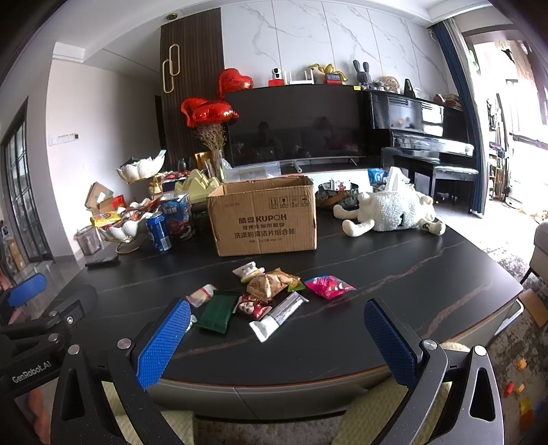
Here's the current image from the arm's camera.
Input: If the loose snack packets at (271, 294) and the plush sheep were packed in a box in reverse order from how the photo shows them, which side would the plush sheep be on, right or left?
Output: left
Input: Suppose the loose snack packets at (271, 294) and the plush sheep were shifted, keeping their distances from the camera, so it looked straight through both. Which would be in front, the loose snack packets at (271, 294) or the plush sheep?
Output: the loose snack packets
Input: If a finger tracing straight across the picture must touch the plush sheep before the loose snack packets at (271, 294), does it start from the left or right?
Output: right
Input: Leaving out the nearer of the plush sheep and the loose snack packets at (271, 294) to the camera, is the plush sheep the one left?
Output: yes
